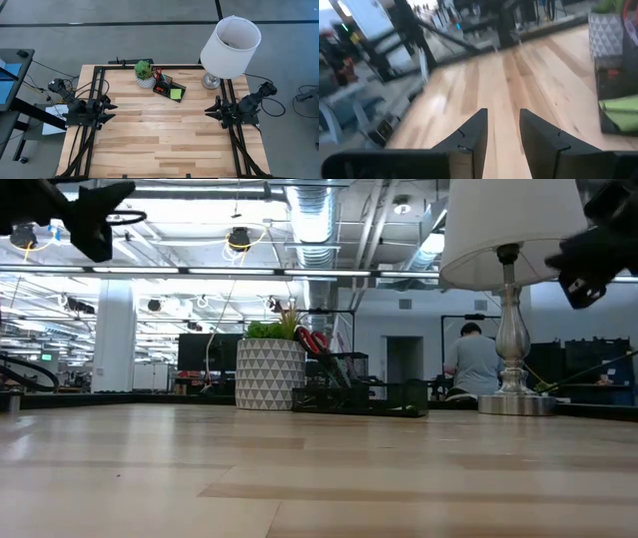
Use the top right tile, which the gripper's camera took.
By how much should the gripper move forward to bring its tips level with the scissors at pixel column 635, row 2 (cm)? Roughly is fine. Looks like 27 cm.
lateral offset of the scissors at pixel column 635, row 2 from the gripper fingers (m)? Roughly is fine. From here, 0.28 m to the right.
